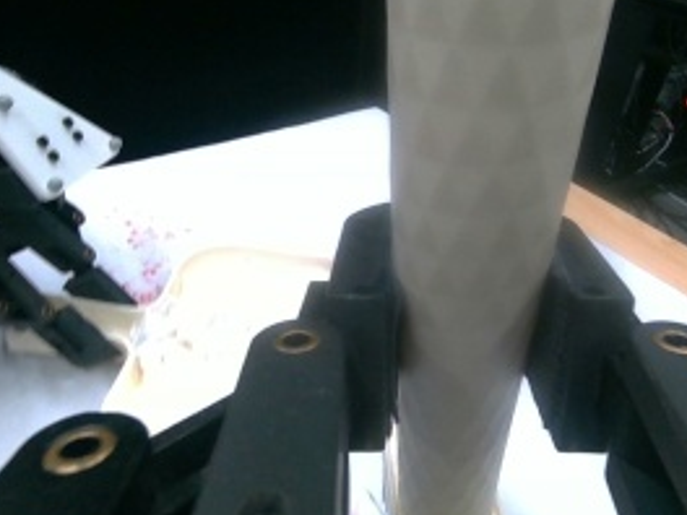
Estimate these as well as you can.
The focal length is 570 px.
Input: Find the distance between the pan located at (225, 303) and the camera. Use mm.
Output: Depth: 358 mm.
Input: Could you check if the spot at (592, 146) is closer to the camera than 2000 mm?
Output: yep
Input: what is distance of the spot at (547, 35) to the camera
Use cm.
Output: 5.8 cm, roughly.
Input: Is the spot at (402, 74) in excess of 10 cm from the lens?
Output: nope
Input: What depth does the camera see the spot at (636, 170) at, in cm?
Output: The spot at (636, 170) sits about 169.5 cm away.
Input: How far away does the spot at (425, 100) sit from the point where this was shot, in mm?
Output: Roughly 66 mm from the viewpoint.
